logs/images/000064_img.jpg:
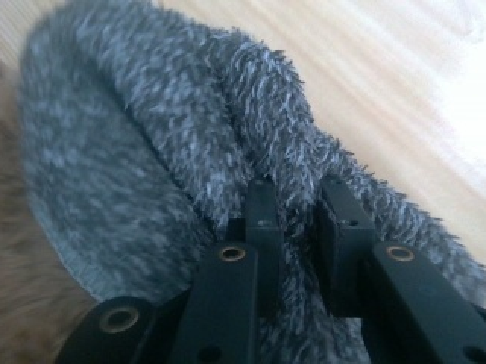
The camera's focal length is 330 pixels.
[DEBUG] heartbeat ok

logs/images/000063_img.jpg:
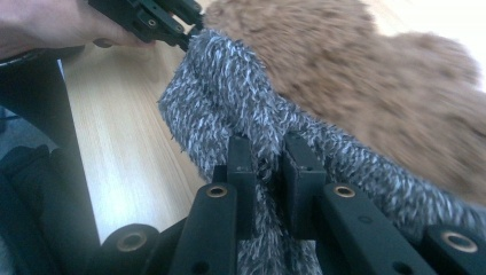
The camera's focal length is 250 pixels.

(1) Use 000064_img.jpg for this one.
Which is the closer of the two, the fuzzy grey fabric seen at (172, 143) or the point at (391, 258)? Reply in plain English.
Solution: the point at (391, 258)
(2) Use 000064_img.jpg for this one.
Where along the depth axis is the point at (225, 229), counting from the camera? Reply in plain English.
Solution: Around 10.8 cm.
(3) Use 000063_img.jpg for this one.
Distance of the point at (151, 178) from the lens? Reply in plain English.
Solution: 23.5 cm or so.
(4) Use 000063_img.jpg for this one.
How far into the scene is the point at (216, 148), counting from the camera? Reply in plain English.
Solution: 11.1 cm or so.
